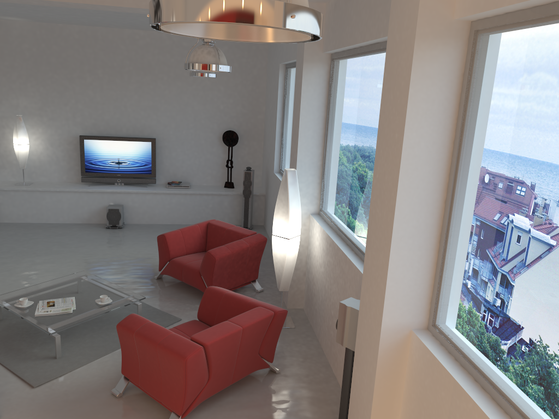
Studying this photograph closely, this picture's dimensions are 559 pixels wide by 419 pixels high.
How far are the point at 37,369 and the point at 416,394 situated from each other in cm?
337

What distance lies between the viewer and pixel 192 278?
596 cm

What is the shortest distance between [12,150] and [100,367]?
20.1 ft

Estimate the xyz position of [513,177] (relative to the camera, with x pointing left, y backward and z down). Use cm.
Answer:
(-109, -225, -15)

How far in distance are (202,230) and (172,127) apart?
3366 mm

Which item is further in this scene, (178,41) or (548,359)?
(178,41)

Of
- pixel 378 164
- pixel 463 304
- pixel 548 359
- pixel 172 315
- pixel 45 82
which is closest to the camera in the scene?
pixel 548 359

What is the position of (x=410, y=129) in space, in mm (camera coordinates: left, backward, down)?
(-720, -2667, -441)

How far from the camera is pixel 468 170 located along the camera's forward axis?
2.62 m

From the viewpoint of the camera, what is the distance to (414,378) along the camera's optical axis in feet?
9.67

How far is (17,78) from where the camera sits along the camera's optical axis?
8685 mm

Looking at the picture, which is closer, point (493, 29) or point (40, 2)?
point (493, 29)

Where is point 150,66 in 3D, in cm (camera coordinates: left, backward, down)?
(240, -900, -265)

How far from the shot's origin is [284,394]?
424 cm

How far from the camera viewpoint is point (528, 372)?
213cm

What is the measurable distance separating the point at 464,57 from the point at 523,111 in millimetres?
581

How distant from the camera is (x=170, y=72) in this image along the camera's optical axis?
358 inches

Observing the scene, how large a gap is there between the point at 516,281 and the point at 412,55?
49.7 inches

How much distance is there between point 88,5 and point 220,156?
4.94 metres

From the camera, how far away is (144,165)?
919cm

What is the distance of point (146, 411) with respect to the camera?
3928 mm

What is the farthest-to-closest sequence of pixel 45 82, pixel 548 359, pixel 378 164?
1. pixel 45 82
2. pixel 378 164
3. pixel 548 359

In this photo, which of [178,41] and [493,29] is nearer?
[493,29]
